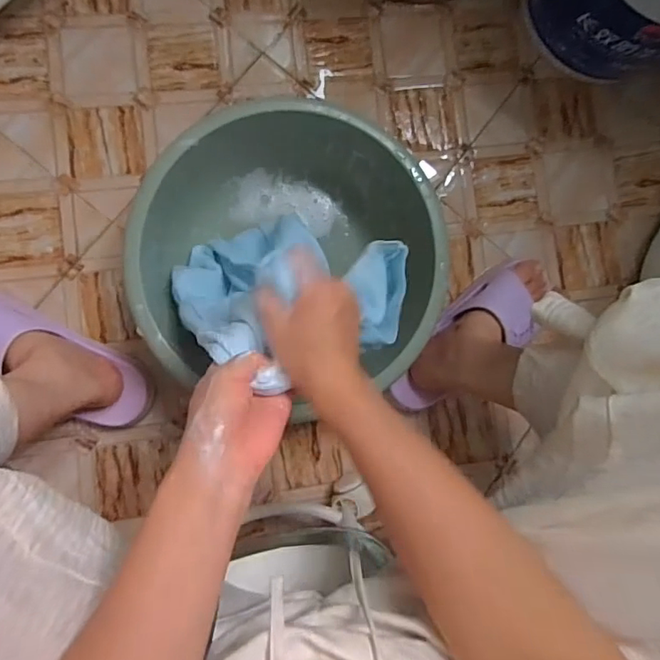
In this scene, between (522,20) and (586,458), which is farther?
(522,20)

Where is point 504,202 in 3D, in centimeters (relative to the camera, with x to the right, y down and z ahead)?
(24.3, -18.4, 70.6)

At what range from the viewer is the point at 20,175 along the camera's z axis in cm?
62.0

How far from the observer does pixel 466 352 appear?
0.625 m

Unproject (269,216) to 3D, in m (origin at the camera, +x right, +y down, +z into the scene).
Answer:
(-0.079, -0.155, 0.665)

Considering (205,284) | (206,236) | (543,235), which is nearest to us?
(205,284)

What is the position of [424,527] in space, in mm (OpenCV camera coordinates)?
(61, 123, 362)

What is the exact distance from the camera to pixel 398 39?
667 mm

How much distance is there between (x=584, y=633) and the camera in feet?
1.054

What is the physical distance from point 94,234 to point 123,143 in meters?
0.121

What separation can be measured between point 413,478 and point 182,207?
437 mm

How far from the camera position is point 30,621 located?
32.8 cm

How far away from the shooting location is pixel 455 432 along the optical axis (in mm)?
712

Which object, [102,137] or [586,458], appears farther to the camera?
[102,137]

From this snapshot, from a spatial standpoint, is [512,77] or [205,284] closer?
[205,284]

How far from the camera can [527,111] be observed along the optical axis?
2.279 ft

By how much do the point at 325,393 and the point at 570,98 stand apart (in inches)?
23.05

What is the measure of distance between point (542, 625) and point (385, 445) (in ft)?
0.428

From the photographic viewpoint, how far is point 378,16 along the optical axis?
2.157 feet

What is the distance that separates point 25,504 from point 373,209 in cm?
47.0

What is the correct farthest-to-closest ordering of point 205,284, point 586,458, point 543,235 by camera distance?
point 543,235
point 205,284
point 586,458

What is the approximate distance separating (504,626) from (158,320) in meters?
0.445

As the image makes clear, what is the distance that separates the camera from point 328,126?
61.8 cm
